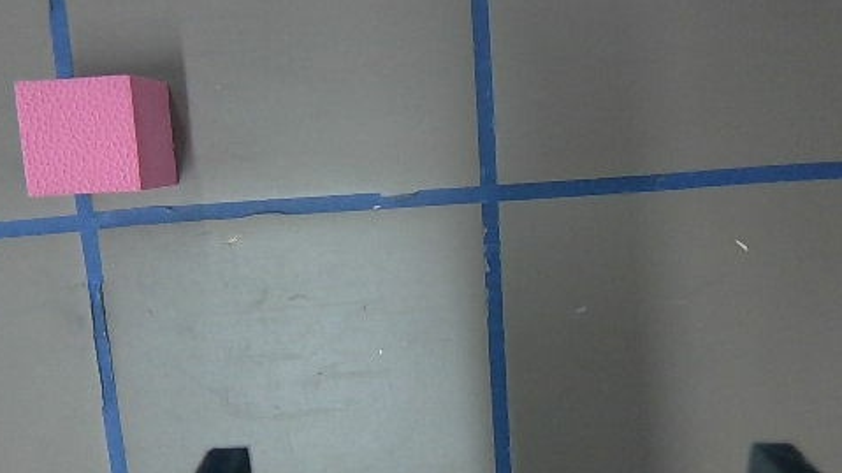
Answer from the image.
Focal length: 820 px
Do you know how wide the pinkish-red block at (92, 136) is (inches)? 3.1 inches.
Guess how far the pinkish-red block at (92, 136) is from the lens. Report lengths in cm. 42.0 centimetres.
